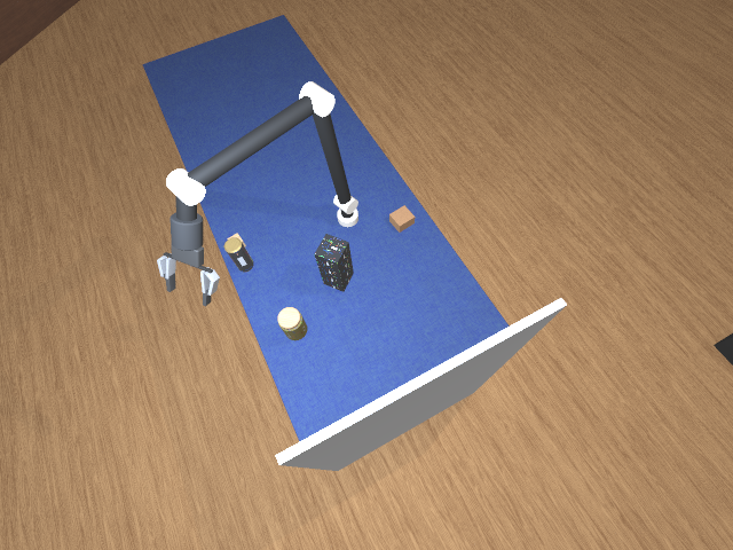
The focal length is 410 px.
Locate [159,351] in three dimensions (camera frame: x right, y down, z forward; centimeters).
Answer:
(-103.5, 38.1, 204.5)

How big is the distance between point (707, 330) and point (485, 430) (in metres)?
1.21

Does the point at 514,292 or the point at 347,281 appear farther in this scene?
the point at 514,292

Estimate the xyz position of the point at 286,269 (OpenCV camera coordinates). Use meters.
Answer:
(-0.258, -0.017, 1.323)

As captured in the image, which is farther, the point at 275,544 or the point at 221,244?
the point at 275,544

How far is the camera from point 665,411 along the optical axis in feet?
5.97

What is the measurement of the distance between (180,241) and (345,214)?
0.57m

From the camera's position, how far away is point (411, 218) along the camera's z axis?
134.1cm

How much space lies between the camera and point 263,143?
0.89m

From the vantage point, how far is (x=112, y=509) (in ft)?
5.72

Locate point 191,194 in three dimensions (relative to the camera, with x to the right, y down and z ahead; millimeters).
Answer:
(-364, -168, 851)

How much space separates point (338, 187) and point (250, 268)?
0.39 metres

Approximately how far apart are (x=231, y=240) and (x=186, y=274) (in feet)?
3.83

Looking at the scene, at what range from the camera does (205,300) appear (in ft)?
3.24

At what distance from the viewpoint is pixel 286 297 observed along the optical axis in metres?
1.28

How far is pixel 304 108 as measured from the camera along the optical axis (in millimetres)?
895

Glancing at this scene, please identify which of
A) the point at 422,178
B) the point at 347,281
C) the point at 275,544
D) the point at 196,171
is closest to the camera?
the point at 196,171

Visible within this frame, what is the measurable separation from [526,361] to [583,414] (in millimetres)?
321

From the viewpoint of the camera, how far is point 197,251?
3.030ft

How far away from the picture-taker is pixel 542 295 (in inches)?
82.31

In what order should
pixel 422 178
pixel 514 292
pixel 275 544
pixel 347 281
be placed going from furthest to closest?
pixel 422 178 → pixel 514 292 → pixel 275 544 → pixel 347 281

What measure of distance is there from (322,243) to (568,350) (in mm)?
1442
